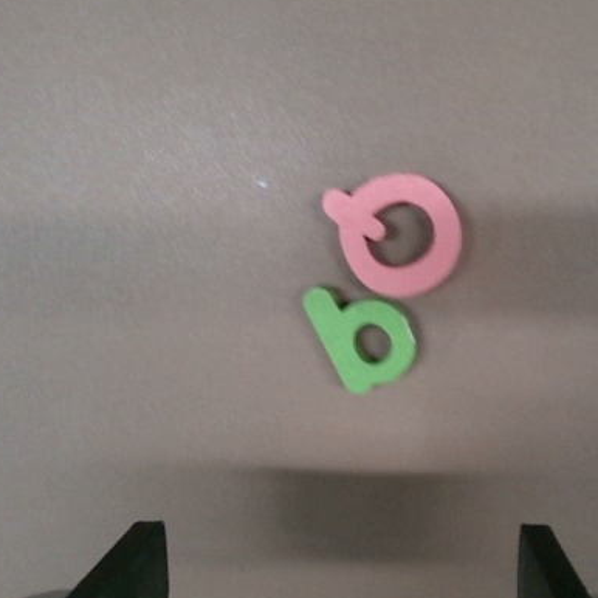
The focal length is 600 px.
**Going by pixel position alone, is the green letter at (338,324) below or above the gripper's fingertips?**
above

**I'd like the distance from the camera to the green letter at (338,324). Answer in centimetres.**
16.9cm

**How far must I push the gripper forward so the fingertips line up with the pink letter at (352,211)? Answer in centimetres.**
0.6cm

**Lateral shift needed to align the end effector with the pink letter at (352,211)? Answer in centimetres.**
0.3cm right

